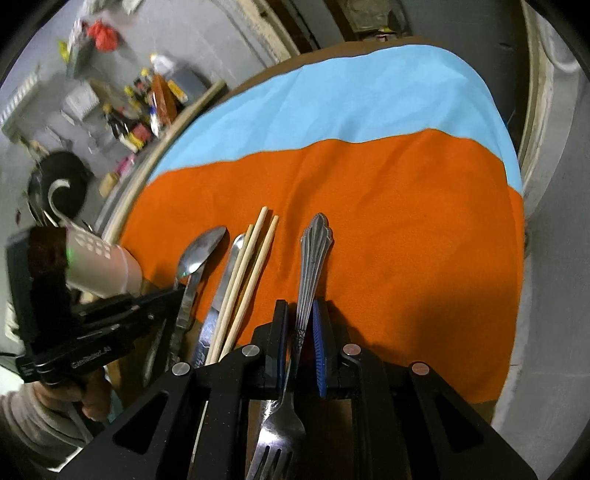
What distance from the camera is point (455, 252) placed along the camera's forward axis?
0.090 metres

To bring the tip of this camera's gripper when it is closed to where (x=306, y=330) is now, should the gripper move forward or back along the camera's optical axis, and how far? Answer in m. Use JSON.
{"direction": "back", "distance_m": 0.019}

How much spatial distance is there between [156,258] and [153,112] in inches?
28.10

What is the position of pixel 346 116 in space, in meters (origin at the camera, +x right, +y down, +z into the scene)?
(0.041, -0.107, 0.159)

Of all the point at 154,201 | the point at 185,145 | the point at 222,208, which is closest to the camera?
the point at 222,208

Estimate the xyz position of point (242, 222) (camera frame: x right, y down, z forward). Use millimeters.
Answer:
(-41, -20, 169)

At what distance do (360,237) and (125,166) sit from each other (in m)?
1.030

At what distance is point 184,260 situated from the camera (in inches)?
6.64

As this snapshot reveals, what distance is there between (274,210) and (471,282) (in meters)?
0.130

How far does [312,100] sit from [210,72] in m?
0.626

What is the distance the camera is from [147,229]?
0.260 meters

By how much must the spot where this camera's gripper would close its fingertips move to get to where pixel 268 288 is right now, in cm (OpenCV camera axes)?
(-1.8, -1.3, 0.5)

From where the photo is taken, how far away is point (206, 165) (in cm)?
23.9

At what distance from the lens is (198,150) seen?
0.865 ft

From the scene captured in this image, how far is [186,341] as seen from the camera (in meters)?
0.147

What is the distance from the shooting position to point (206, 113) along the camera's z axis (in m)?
0.340

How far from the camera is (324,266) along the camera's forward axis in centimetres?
12.3

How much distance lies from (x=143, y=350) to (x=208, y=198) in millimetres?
165

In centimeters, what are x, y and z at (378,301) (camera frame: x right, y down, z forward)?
(3.9, 2.5, 10.1)

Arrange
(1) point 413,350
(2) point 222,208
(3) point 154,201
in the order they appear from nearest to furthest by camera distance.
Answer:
1. (1) point 413,350
2. (2) point 222,208
3. (3) point 154,201

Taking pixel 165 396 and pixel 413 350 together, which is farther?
pixel 413 350

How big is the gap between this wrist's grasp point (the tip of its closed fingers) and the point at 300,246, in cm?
3.8

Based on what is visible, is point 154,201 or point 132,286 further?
point 154,201

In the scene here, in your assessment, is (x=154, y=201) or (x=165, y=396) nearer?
(x=165, y=396)

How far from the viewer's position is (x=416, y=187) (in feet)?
0.368

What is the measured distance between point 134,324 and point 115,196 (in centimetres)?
86.0

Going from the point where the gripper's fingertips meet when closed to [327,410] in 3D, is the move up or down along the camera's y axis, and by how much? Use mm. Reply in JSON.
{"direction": "down", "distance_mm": 42}
